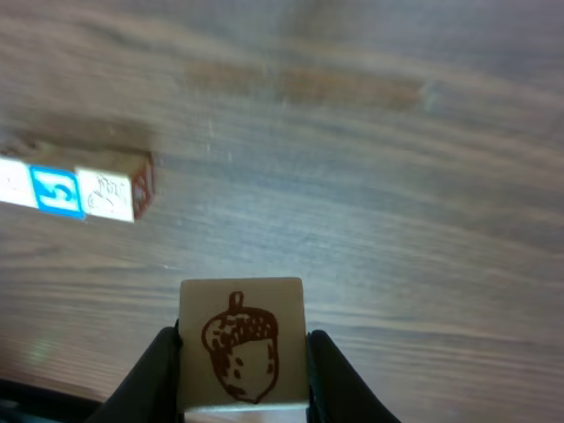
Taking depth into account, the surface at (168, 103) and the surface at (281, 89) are 6.3 cm apart.
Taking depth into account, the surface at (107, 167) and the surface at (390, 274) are 18.3 cm apart.
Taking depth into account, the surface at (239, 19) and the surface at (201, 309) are 14.6 cm apart.
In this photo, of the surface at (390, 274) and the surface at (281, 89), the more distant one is the surface at (390, 274).
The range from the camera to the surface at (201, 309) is 9.0 cm.
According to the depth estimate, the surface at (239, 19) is 17.9 cm from the camera.
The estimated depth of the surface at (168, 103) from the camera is 20.5 cm.
